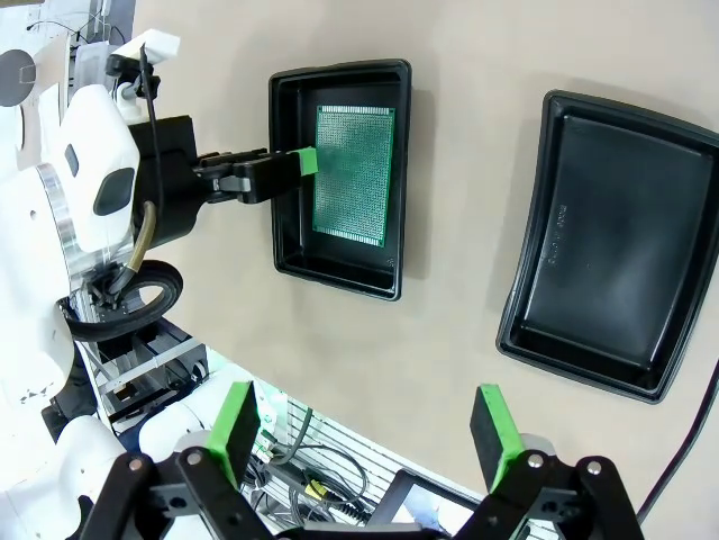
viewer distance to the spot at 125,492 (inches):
3
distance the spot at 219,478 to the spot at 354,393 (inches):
14
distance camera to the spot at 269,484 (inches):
35
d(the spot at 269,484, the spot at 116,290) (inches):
33
